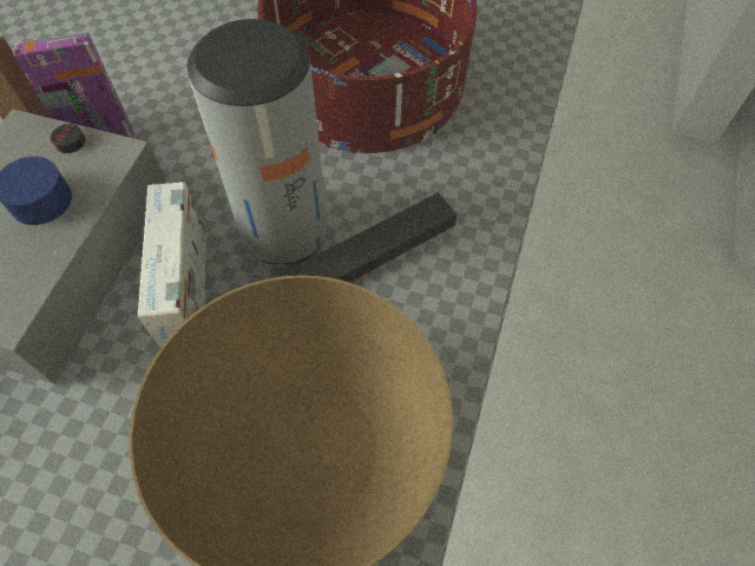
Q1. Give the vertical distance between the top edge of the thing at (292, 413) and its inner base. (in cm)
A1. 6.1

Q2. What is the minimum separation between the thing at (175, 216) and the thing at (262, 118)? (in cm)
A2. 2.1

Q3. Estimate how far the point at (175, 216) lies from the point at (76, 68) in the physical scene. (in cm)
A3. 12.1

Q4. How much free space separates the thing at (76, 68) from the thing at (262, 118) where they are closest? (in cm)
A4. 10.4

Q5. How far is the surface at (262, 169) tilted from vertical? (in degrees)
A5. 0

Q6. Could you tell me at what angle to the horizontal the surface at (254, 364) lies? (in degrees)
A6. 48

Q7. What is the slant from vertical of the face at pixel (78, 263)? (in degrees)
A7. 1

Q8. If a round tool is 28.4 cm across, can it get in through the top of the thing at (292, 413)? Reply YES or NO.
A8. NO.

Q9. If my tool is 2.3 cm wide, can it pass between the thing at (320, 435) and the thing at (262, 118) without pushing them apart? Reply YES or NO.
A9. YES.

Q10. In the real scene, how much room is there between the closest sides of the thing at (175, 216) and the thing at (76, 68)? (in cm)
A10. 8.9

